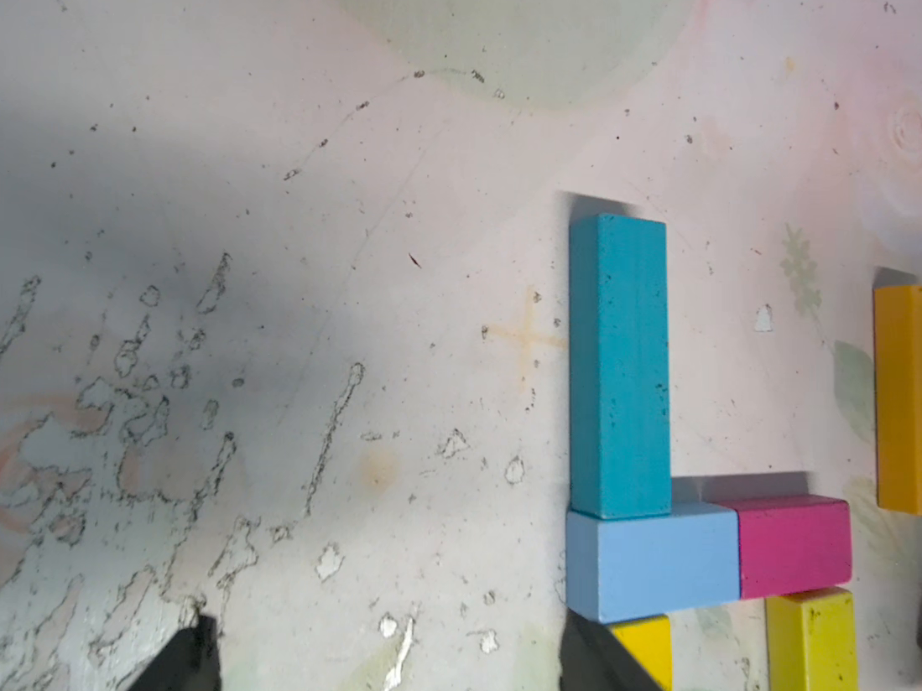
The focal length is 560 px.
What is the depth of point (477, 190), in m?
0.18
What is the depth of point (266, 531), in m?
0.15
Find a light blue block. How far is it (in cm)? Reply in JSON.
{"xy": [655, 565], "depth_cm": 17.4}
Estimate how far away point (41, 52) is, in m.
0.14
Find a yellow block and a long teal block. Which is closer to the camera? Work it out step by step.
Yellow block: at (919, 485), depth ≈ 22.6 cm
Long teal block: at (617, 247), depth ≈ 17.8 cm
Comparison: 17.8 < 22.6
Answer: long teal block
